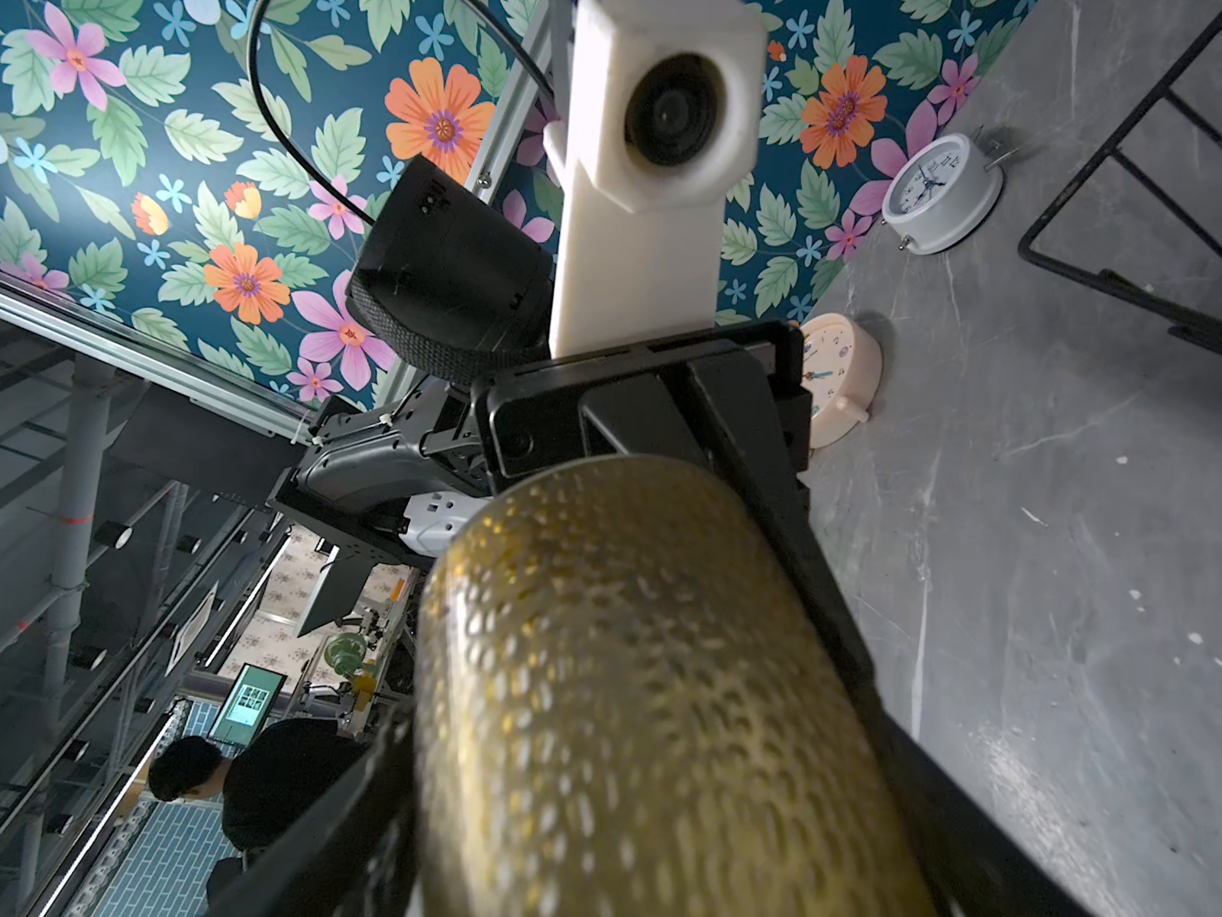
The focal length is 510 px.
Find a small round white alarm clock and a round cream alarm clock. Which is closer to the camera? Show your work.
Small round white alarm clock: at (946, 189), depth ≈ 42.3 cm
Round cream alarm clock: at (839, 348), depth ≈ 49.3 cm
Depths: 42.3 < 49.3
Closer: small round white alarm clock
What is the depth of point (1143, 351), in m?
0.297
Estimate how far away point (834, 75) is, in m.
0.566
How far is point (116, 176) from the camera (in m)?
0.545
